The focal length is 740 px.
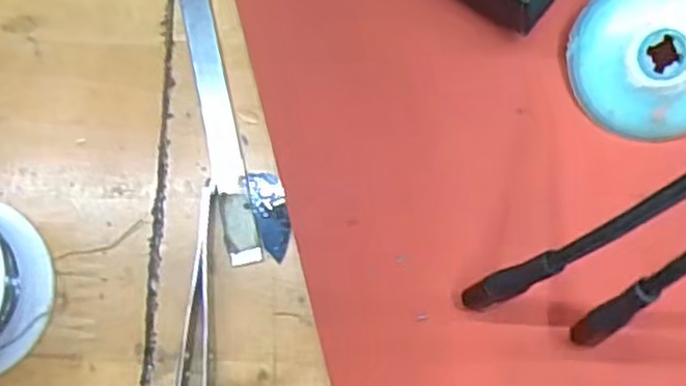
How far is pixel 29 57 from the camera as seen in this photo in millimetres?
229

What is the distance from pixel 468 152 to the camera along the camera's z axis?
204mm

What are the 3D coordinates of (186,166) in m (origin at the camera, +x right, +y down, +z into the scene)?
(-0.045, -0.007, 0.219)

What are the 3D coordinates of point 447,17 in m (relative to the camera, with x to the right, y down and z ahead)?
(0.030, -0.050, 0.214)

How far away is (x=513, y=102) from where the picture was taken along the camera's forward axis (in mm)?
208

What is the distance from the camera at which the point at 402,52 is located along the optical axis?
0.691 feet

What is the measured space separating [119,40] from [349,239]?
0.298ft

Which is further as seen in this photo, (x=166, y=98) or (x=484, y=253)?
(x=166, y=98)

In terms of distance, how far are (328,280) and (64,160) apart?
3.37 inches

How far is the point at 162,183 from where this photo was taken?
22.0 cm

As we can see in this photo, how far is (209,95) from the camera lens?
22.0 centimetres

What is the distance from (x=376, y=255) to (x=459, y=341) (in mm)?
33

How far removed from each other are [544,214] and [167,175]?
0.108 metres

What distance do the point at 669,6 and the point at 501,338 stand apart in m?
0.097

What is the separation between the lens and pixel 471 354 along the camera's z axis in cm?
19.5

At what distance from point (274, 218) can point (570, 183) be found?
84 millimetres

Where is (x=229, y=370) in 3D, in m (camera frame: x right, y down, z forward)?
(-0.031, 0.050, 0.207)

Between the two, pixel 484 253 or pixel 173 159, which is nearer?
pixel 484 253

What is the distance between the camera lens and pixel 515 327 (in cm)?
19.5

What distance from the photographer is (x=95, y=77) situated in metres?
0.225
